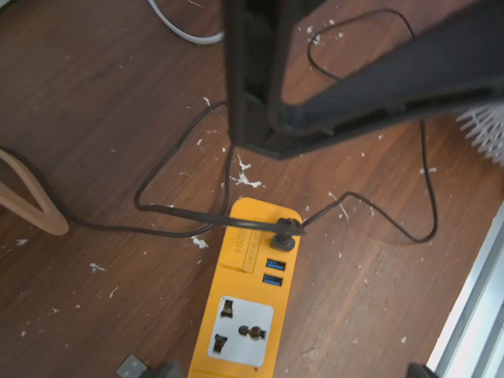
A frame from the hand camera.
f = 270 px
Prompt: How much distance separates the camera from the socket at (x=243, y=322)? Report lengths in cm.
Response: I'd estimate 17.5 centimetres.

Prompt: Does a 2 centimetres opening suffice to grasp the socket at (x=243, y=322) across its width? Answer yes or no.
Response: no

